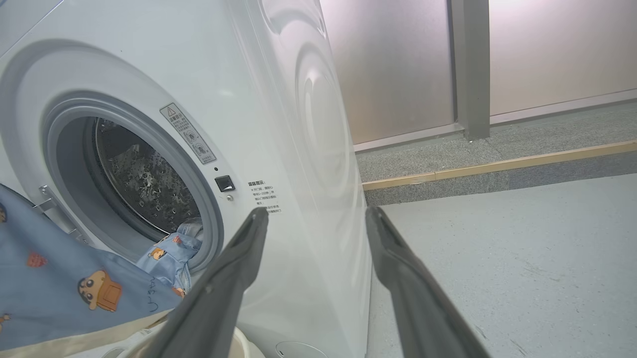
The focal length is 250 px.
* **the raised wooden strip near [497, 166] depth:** 0.860 m.
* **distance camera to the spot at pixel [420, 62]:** 1.012 m.
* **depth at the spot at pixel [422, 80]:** 1.043 m.
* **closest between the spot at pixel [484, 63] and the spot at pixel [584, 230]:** The spot at pixel [584, 230].
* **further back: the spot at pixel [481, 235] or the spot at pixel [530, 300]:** The spot at pixel [481, 235].
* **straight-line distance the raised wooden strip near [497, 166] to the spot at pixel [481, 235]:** 0.291 m.
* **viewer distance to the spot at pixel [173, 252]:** 0.443 m.
